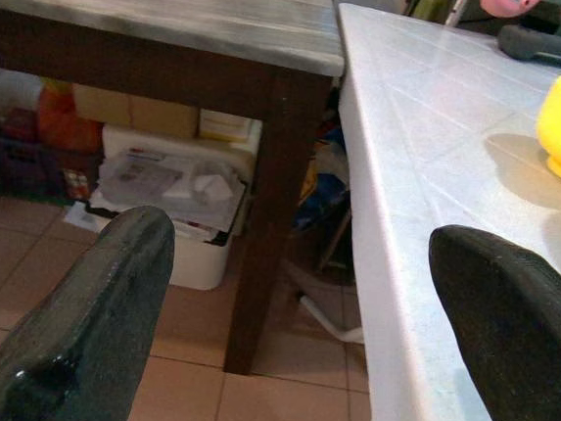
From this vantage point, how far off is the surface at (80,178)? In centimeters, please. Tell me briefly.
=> The range from the camera to the surface at (80,178) is 109.0 cm.
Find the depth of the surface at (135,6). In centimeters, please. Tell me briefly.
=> The depth of the surface at (135,6) is 41.0 cm.
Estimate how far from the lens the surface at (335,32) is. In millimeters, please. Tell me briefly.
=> The camera sees the surface at (335,32) at a depth of 486 mm.
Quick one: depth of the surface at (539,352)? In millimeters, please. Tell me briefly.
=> The depth of the surface at (539,352) is 64 mm.
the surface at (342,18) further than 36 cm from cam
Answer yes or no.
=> yes
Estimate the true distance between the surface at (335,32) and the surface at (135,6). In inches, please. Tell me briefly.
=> The real-world distance between the surface at (335,32) and the surface at (135,6) is approximately 9.1 in.
